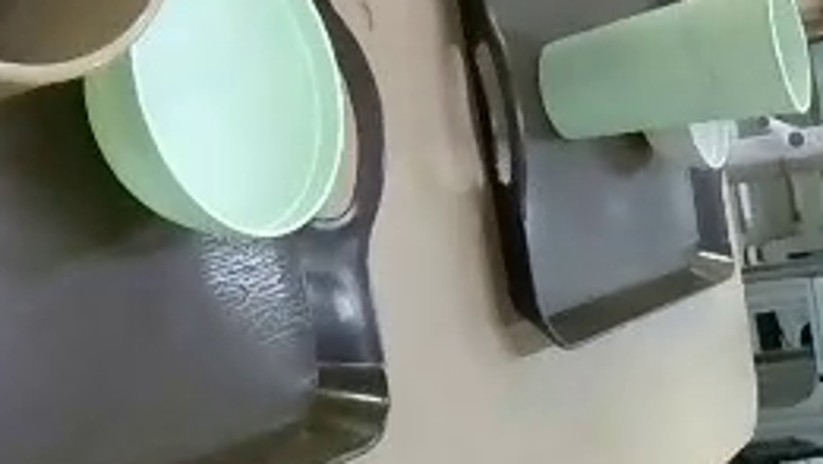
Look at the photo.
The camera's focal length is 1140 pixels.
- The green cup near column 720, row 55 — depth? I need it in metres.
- It's about 0.640 m away.
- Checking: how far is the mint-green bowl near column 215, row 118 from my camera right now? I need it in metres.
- I'd estimate 0.425 m.
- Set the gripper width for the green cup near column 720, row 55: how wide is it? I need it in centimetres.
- Roughly 7.3 cm.
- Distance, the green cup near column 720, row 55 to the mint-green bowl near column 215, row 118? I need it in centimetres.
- They're about 33.7 cm apart.
